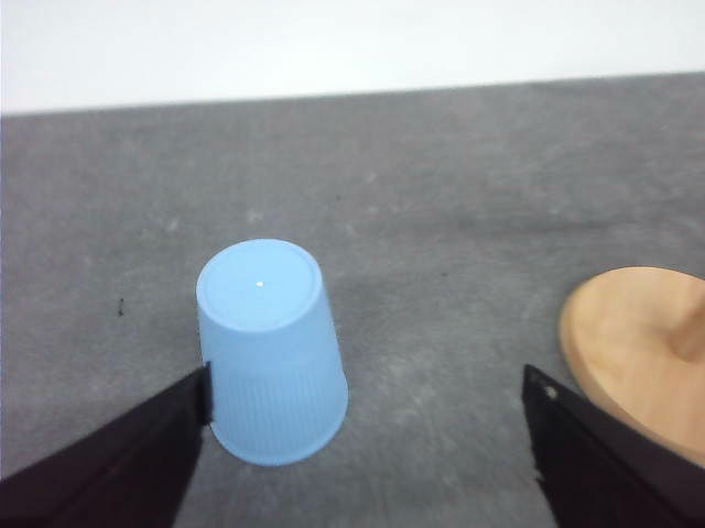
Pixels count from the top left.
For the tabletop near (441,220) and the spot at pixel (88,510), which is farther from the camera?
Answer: the tabletop near (441,220)
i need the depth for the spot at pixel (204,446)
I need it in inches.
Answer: 11.4 in
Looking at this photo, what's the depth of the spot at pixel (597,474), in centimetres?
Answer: 9.2 cm
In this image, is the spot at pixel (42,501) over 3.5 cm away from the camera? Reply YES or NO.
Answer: YES
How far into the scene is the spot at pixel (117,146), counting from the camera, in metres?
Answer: 0.493 m
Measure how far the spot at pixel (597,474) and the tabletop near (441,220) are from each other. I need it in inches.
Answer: 13.7 in
